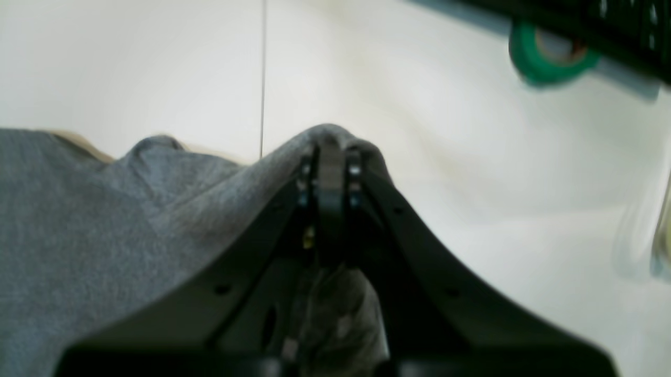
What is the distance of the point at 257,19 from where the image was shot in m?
0.21

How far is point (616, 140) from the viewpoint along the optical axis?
200mm

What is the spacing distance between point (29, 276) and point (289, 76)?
22.0cm

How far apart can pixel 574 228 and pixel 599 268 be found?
34mm

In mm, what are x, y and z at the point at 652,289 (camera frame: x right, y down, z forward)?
(223, 71, 198)

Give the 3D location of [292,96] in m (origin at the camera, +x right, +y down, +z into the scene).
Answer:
(-0.031, -0.066, 0.205)

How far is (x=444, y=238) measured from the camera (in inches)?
7.95

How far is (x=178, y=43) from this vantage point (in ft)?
0.68

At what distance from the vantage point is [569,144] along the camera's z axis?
201 millimetres

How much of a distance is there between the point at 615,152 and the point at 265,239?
252 millimetres

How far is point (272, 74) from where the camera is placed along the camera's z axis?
20.5 cm

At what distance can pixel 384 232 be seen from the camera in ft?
0.26

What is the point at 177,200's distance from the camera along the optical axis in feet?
0.60

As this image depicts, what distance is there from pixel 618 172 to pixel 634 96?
0.180 feet

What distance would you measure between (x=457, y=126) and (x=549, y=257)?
11.2 centimetres

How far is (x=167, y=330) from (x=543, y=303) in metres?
0.24

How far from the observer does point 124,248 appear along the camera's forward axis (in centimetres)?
18.6

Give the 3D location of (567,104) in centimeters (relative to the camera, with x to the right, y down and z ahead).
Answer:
(16.3, -6.0, 20.1)
